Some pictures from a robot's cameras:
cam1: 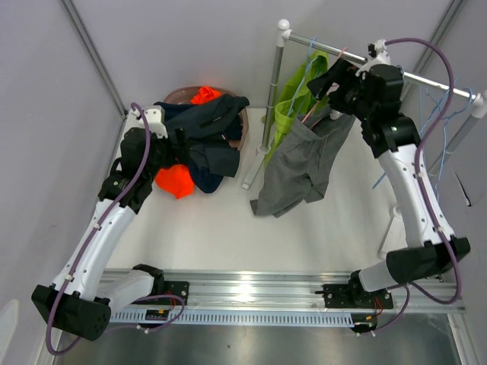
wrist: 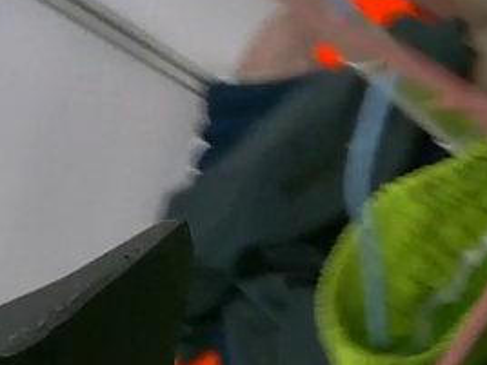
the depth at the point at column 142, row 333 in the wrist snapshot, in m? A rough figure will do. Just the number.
0.13
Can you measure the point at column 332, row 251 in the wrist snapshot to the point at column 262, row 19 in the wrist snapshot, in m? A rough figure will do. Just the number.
0.27
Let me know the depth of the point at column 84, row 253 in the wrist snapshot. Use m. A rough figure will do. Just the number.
0.95
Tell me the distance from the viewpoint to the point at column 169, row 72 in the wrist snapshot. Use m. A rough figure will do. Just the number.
0.87
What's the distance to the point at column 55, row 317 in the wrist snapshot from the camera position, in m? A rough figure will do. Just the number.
0.10
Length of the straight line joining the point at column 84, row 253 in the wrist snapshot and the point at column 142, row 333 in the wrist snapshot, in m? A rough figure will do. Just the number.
0.85
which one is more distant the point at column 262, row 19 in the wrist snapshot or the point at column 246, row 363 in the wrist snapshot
point at column 262, row 19 in the wrist snapshot
